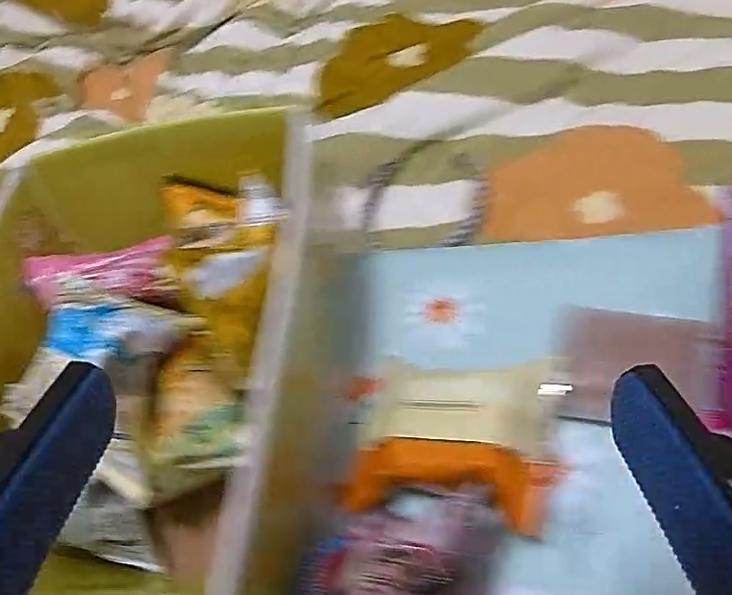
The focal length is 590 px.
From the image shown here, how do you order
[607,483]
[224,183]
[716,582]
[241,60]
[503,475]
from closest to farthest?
[716,582] → [503,475] → [607,483] → [224,183] → [241,60]

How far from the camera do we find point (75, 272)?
1.288 feet

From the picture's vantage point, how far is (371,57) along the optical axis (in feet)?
2.658

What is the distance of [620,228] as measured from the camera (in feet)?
1.865

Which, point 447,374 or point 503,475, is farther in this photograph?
point 447,374

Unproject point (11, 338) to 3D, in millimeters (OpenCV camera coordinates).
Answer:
(-264, 40, 385)

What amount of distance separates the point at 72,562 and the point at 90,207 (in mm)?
271

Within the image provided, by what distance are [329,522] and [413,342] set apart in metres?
0.128

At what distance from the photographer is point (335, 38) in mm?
859

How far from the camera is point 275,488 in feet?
0.878

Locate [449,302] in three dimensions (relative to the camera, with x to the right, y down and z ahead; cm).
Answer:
(5.6, 0.4, 39.2)

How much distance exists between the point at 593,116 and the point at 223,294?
547 mm

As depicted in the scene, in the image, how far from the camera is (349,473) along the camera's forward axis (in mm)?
352

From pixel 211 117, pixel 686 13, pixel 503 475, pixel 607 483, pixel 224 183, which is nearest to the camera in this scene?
pixel 503 475

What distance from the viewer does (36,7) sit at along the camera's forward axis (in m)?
0.984

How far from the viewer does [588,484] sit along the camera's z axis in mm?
308

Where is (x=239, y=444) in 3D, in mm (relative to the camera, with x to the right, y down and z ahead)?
(-63, 76, 288)

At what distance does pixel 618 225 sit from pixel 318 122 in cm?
41.6

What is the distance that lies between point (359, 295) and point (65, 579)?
10.84 inches

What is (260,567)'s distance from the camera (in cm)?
24.9

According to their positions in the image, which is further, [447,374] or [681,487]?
[447,374]

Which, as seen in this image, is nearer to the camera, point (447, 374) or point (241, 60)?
point (447, 374)

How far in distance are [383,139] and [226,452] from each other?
50.3cm
